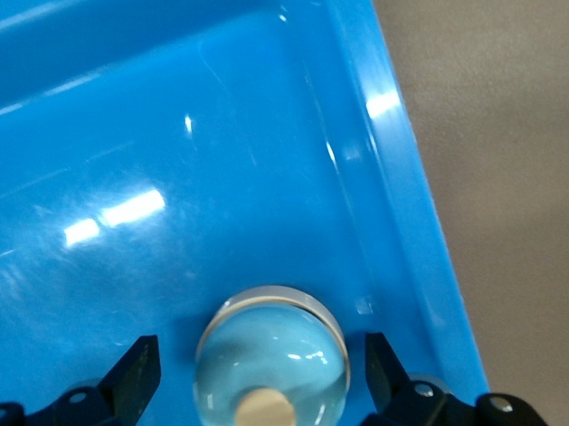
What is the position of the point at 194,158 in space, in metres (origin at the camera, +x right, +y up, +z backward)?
(-0.038, 0.023, -0.147)

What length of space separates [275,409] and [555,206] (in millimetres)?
137

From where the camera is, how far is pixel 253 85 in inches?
5.61

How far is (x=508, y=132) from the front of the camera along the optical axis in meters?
0.14

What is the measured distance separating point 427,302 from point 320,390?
50 millimetres

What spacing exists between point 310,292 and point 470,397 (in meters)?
0.07

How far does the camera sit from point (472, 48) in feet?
0.46

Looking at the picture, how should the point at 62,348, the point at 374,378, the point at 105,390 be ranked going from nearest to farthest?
the point at 105,390, the point at 374,378, the point at 62,348

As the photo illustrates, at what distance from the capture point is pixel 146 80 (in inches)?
5.74

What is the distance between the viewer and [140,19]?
13.1cm

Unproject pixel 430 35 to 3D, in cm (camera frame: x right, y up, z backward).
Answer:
(5.9, 7.2, -14.0)

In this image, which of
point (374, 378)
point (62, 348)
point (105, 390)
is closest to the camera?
point (105, 390)

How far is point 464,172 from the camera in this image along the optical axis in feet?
0.47

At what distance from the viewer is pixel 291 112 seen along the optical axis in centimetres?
14.2

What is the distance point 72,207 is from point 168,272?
51mm

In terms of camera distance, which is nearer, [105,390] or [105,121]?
[105,390]

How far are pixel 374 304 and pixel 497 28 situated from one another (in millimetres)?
122

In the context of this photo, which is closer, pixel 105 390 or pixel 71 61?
pixel 105 390

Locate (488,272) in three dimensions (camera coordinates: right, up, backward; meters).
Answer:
(0.086, -0.025, -0.146)

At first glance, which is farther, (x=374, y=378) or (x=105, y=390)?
(x=374, y=378)

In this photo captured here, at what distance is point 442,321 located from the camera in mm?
115

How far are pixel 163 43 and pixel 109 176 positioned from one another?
6.0cm

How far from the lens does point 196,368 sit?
13.6 centimetres
